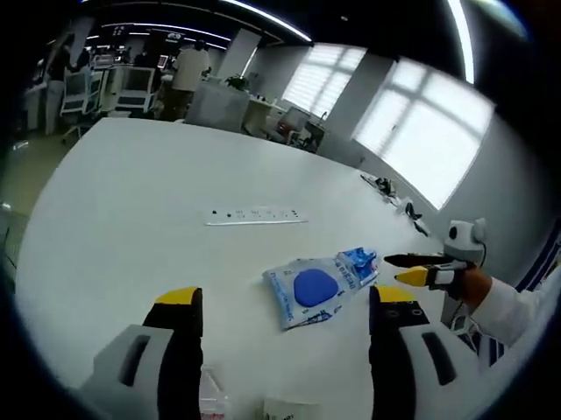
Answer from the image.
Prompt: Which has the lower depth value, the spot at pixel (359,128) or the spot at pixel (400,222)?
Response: the spot at pixel (400,222)

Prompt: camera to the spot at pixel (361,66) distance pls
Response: about 2323 mm

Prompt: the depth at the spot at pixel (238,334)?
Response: about 213 mm

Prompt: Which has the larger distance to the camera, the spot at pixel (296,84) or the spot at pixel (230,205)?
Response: the spot at pixel (296,84)

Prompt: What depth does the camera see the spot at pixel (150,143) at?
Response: about 458 mm

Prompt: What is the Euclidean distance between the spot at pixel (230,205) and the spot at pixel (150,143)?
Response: about 374 mm

